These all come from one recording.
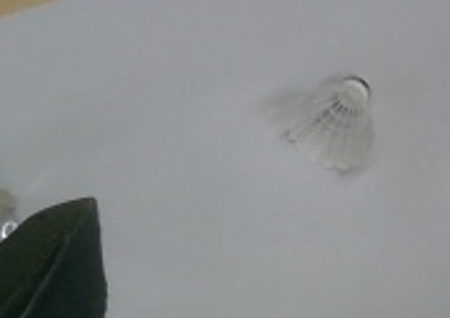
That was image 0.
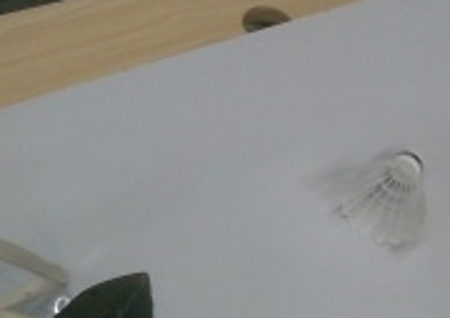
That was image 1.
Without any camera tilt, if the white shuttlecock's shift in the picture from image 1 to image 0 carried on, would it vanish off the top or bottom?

top

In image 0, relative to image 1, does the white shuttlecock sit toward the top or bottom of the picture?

top

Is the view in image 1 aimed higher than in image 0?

yes

